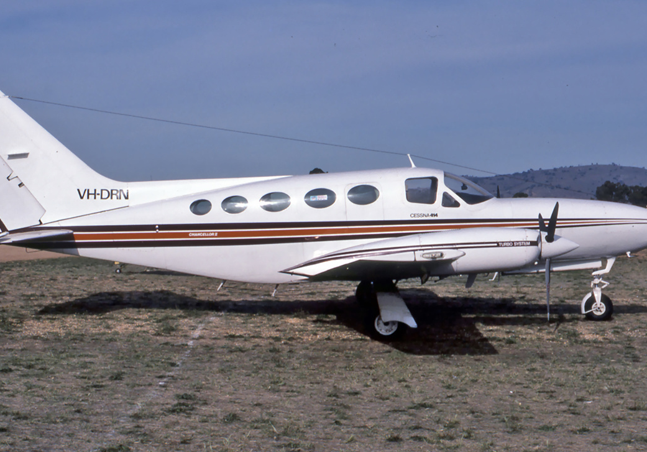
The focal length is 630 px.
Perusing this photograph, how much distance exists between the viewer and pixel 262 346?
11.4m

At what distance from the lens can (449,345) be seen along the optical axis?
1152 cm

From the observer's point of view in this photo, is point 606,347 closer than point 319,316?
Yes

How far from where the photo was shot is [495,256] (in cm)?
1114

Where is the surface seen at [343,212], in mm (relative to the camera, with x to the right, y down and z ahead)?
(395, -259, 12565)

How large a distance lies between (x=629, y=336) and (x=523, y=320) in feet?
7.12

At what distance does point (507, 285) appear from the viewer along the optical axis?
19.9 m

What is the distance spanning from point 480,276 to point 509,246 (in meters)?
12.1

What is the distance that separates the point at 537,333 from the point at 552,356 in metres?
1.85

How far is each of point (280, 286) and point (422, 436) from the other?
44.0 feet

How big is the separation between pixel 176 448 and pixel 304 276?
6.03 metres

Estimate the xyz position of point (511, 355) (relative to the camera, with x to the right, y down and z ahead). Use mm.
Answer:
(3190, 2202, 10704)

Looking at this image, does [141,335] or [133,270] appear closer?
[141,335]

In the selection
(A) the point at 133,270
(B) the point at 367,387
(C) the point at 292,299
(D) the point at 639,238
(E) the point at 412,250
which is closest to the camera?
(B) the point at 367,387

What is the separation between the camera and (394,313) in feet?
37.3

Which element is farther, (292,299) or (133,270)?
(133,270)

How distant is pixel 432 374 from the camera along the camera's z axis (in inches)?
373

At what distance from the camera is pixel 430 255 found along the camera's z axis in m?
10.9

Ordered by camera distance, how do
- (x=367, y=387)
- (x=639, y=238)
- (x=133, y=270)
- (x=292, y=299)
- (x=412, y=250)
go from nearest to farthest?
1. (x=367, y=387)
2. (x=412, y=250)
3. (x=639, y=238)
4. (x=292, y=299)
5. (x=133, y=270)

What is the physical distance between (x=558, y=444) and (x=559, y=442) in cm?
7

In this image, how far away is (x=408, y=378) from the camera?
30.5ft

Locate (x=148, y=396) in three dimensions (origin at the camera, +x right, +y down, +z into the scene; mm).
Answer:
(-2308, 2250, 8130)

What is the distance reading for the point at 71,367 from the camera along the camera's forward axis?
31.4 ft
